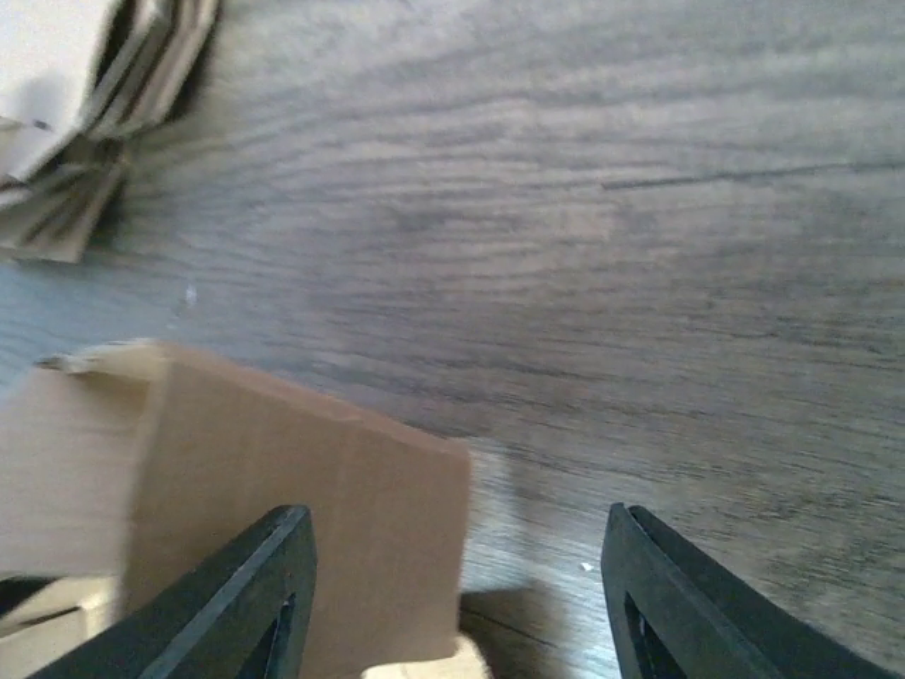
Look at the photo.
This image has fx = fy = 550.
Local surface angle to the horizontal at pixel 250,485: 86°
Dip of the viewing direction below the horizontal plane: 57°
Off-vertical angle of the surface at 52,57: 89°
